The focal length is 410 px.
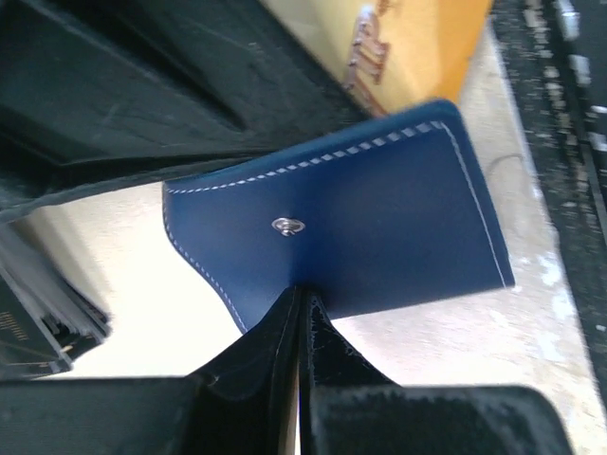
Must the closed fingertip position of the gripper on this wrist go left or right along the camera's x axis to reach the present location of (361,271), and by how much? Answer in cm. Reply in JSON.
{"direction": "right", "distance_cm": 1.9}

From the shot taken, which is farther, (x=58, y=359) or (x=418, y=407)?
(x=58, y=359)

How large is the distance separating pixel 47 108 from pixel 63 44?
0.045ft

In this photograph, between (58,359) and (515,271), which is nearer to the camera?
(515,271)

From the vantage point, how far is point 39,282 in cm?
18.8

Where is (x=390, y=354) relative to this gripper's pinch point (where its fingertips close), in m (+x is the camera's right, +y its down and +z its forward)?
(0.036, 0.025, 0.013)

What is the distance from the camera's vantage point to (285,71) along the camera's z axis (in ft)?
0.299

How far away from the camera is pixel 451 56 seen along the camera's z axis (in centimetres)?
10.8

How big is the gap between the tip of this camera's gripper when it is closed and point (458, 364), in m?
0.067

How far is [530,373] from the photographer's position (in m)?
0.147

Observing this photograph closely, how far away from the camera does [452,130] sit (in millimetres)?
95

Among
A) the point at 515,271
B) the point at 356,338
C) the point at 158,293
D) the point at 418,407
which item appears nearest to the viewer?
the point at 418,407

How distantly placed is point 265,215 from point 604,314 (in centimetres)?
11.6

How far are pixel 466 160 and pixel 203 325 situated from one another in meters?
0.136

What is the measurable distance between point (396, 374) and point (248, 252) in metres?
0.084

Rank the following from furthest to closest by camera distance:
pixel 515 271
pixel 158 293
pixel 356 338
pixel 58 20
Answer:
pixel 158 293 → pixel 356 338 → pixel 515 271 → pixel 58 20

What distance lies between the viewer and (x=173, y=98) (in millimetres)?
88

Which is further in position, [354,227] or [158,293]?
[158,293]

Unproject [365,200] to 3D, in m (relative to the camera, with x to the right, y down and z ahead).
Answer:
(0.017, -0.007, 0.111)

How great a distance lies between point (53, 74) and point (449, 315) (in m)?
0.136

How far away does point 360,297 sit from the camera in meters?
0.133

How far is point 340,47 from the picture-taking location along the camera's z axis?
0.120 meters

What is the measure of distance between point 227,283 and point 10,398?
4.30 inches

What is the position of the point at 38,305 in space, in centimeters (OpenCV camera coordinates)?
(-11.4, 3.4, 18.0)

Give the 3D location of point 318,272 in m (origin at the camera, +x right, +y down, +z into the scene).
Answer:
(0.005, 0.014, 0.130)

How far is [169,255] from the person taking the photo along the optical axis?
173mm

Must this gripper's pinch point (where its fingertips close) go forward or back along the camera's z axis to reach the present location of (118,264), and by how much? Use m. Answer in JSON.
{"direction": "forward", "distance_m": 0.036}
